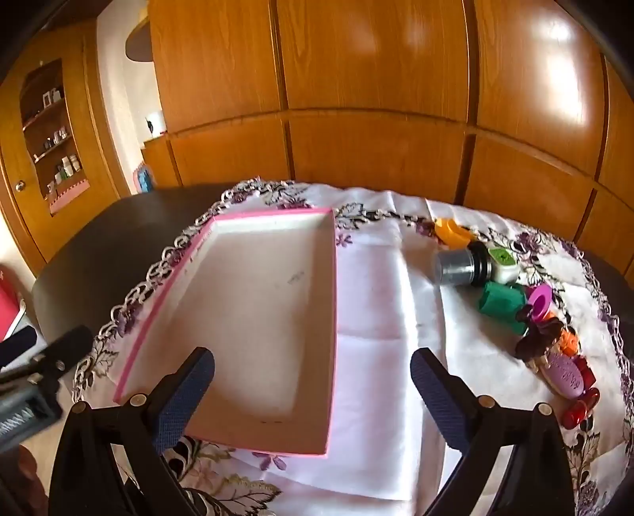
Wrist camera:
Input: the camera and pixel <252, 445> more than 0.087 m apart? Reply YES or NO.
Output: YES
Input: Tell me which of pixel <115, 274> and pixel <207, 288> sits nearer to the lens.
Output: pixel <207, 288>
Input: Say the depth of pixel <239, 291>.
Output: 0.268 m
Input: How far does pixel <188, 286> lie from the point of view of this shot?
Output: 0.281 m
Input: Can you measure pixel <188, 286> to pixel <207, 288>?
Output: 0.030 m
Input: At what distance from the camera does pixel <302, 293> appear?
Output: 0.258 m
